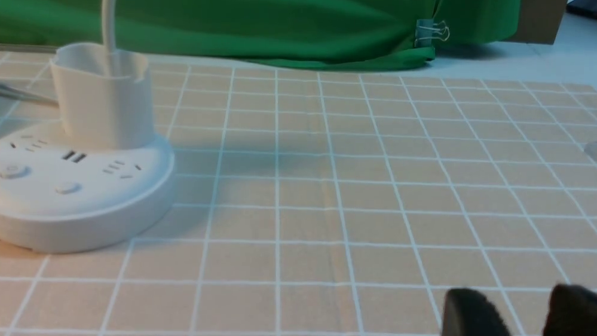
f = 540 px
**Question:** The spot at pixel (271, 119) — depth?
[A] 24.8 centimetres
[B] 52.9 centimetres
**Answer:** [B] 52.9 centimetres

**Question:** depth of the spot at pixel (401, 194)
[A] 21.9 centimetres
[B] 44.0 centimetres
[C] 10.9 centimetres
[D] 88.4 centimetres
**Answer:** [B] 44.0 centimetres

**Question:** What's the z-distance of the spot at pixel (479, 323) from the camera?
[A] 92.5 centimetres
[B] 42.9 centimetres
[C] 19.9 centimetres
[D] 9.2 centimetres
**Answer:** [D] 9.2 centimetres

